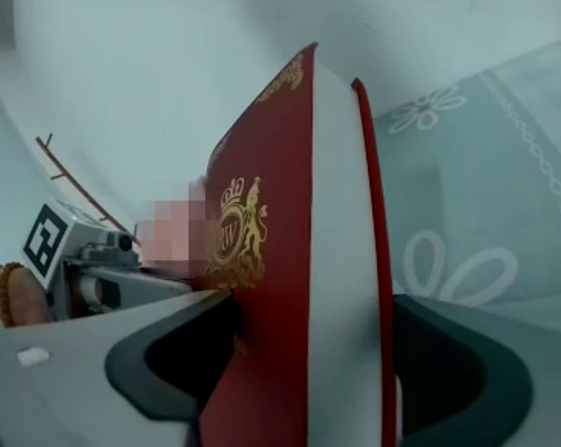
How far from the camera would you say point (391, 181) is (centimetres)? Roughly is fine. The z-distance from the camera to point (391, 181) is 30 cm.
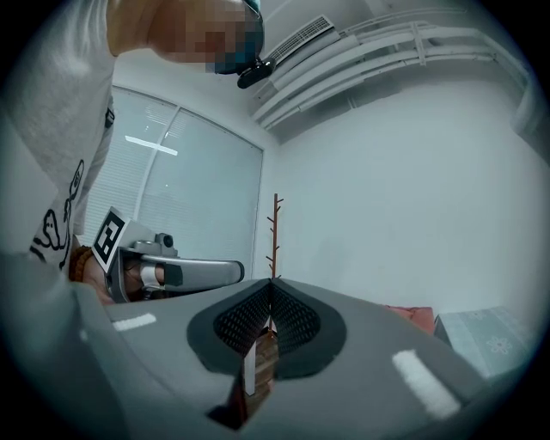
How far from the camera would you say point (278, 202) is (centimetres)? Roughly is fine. The z-distance from the camera to point (278, 202) is 156 cm.
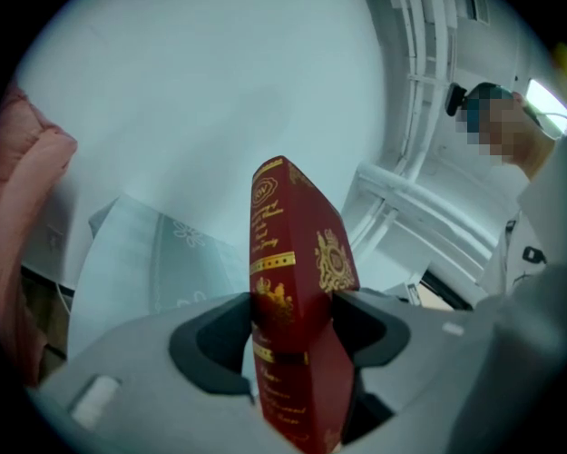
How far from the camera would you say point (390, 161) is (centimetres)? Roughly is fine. The z-distance from the camera to point (390, 161) is 150 cm.
